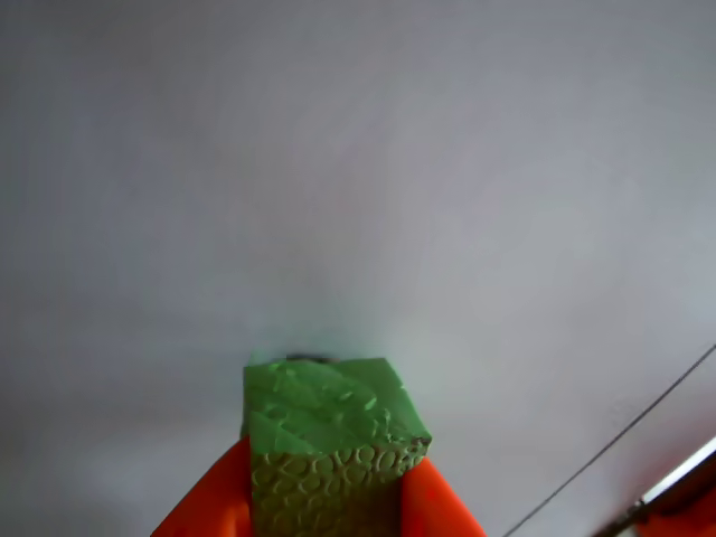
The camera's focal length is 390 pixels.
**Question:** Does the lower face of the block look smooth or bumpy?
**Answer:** Bumpy

**Question:** Which is closer to the camera if you compare the spot at pixel column 358, row 168 and point column 694, row 326?
**Answer:** spot at pixel column 358, row 168

**Question:** How far into the scene is point column 448, row 333, counting from the camera? Give it in millimetres. Leave out the unit.
**Answer:** 98

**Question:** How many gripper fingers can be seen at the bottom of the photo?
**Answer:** Two fingers

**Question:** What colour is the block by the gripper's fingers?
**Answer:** The block is green.

**Question:** Is point column 583, row 43 more than 40 millimetres from where the picture was taken?
**Answer:** Yes.

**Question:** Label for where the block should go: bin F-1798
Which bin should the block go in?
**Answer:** The block should go in bin F-1798.

